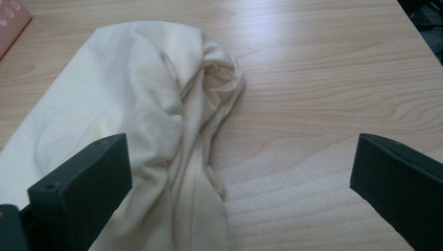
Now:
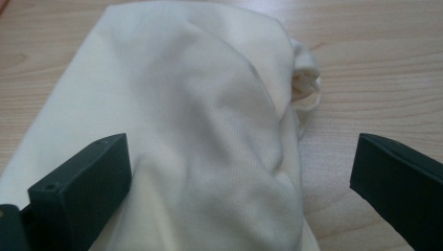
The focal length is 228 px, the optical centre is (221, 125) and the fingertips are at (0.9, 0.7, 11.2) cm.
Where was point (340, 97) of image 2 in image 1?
[262, 87]
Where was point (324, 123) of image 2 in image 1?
[248, 106]
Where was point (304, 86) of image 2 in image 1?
[222, 74]
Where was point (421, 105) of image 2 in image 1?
[323, 91]
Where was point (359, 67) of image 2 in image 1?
[281, 66]
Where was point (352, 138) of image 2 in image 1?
[268, 115]
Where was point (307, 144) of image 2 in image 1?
[233, 120]
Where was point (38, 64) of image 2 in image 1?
[42, 72]
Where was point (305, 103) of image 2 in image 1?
[225, 87]
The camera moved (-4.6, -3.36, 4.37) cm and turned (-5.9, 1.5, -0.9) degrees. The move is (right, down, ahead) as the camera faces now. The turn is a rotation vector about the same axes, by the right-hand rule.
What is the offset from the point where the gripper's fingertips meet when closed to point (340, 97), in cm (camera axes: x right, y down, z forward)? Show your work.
Match in image 1: (262, 87)
Lens distortion: small
With the camera's turn undone = (262, 87) rotated by (5.9, -1.5, 0.9) degrees = (258, 63)
Parallax in x = 258 - 340 = -82 px
Pixels from centre = 258 - 221 = 37 px
Depth = (focal length × move right - pixels from centre × move ahead) / parallax = (228 × (-4.6) - 37 × 4.37) / (-82) = (-1048.8 - 161.69) / (-82) = -1210.49 / (-82) = 14.8 cm
Right of the camera = (x - centre x) × depth / focal length = (340 - 221) × 14.8 / 228 = 7.7 cm
Down from the camera = (y - centre y) × depth / focal length = (97 - 125) × 14.8 / 228 = -1.8 cm
Offset = (right, down, depth) - fingertips = (7.7, -1.8, 14.8) - (0.9, 0.7, 11.2) = (6.8, -2.5, 3.6) cm
Between the fingers? no
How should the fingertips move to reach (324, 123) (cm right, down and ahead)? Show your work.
Match in image 1: (248, 106)
Lens distortion: small
With the camera's turn undone = (248, 106) rotated by (5.9, -1.5, 0.9) degrees = (243, 83)
Parallax in x = 243 - 324 = -81 px
Pixels from centre = 243 - 221 = 22 px
Depth = (focal length × move right - pixels from centre × move ahead) / parallax = (228 × (-4.6) - 22 × 4.37) / (-81) = (-1048.8 - 96.14) / (-81) = -1144.94 / (-81) = 14.1 cm
Right of the camera = (x - centre x) × depth / focal length = (324 - 221) × 14.1 / 228 = 6.4 cm
Down from the camera = (y - centre y) × depth / focal length = (123 - 125) × 14.1 / 228 = -0.1 cm
Offset = (right, down, depth) - fingertips = (6.4, -0.1, 14.1) - (0.9, 0.7, 11.2) = (5.5, -0.8, 2.9) cm
Between the fingers? no
